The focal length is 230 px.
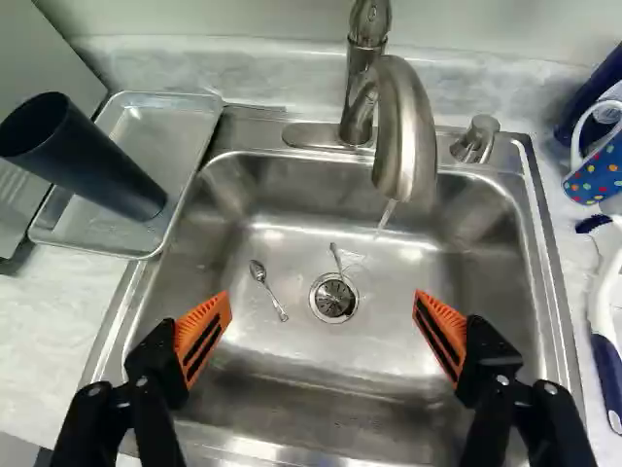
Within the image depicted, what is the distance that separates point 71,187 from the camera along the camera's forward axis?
10.50 inches

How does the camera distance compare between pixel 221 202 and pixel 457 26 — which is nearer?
pixel 457 26

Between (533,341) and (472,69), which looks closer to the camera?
(533,341)

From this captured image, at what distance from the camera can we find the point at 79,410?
0.091m

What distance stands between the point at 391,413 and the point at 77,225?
609 millimetres

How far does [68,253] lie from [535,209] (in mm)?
739

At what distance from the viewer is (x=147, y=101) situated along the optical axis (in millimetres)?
459

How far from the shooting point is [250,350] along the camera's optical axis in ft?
1.596

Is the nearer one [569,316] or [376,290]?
[569,316]

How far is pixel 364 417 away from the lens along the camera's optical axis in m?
0.362

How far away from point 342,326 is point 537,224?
387 mm

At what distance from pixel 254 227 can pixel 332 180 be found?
238mm

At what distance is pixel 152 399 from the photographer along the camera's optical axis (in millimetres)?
97

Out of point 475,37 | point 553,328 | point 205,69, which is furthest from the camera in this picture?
point 205,69

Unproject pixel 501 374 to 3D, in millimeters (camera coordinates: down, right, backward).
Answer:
(62, 87, -110)

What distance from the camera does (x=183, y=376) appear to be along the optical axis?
0.121 m

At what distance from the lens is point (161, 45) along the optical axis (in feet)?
1.280

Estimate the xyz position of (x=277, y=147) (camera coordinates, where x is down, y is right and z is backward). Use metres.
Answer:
(-0.174, -0.077, -0.420)

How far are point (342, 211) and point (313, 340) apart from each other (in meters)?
0.289

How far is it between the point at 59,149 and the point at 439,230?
23.53 inches

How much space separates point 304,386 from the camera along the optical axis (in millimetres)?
446

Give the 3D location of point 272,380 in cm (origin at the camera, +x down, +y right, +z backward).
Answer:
(26.8, -9.2, -45.3)

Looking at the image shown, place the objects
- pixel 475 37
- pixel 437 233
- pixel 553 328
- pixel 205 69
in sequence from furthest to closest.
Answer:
pixel 437 233, pixel 205 69, pixel 475 37, pixel 553 328
